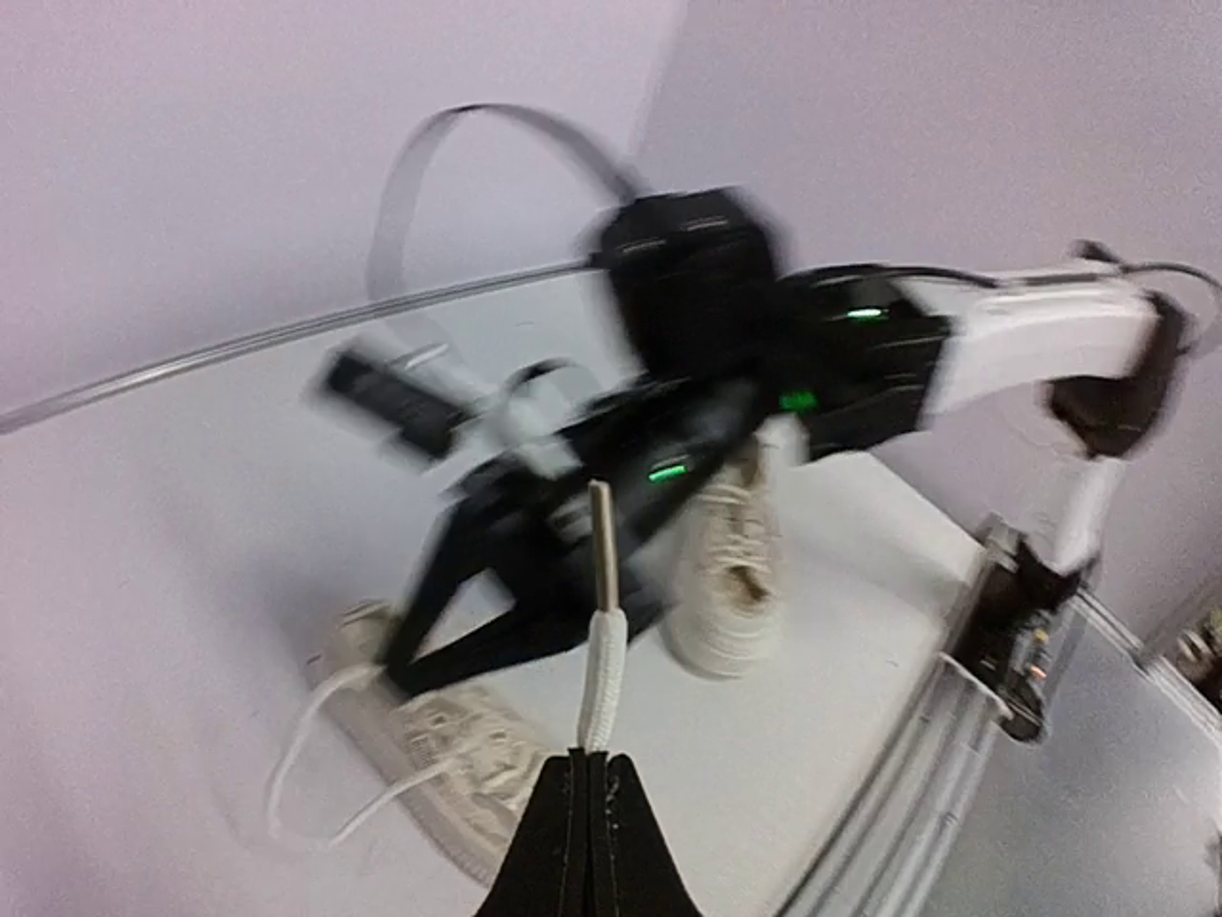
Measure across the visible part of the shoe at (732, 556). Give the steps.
Real size ≈ 8.3 cm
Edges: (684, 546), (777, 566)
Size in pixels = sqrt((777 - 684)^2 + (566 - 546)^2) = 95 px
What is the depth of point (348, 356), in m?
0.208
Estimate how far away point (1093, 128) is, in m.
0.525
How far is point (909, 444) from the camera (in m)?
0.823
